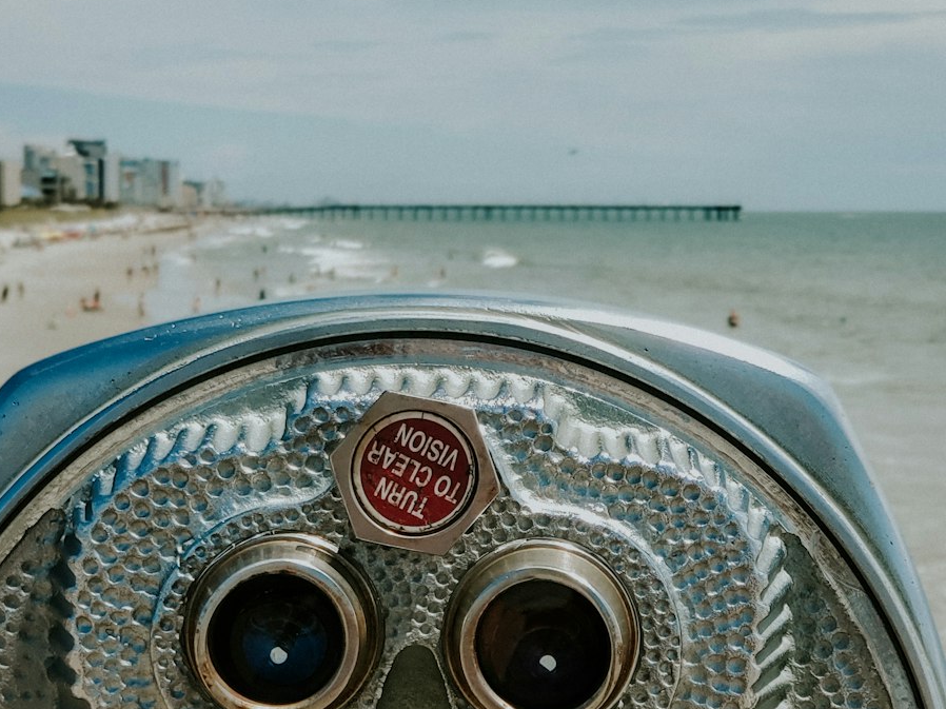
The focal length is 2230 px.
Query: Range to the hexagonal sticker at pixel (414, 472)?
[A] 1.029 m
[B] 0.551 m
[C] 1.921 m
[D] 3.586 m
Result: B
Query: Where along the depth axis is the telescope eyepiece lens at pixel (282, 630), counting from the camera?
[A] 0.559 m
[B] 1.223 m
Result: A
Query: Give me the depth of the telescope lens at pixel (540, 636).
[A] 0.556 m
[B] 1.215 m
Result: A
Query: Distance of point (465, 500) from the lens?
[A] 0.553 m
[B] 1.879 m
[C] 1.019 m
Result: A
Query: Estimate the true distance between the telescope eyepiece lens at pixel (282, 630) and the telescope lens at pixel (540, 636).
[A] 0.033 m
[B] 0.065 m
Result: B
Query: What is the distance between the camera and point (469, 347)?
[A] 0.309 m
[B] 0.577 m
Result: B
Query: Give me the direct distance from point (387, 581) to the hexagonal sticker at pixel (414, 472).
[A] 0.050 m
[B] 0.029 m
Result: B
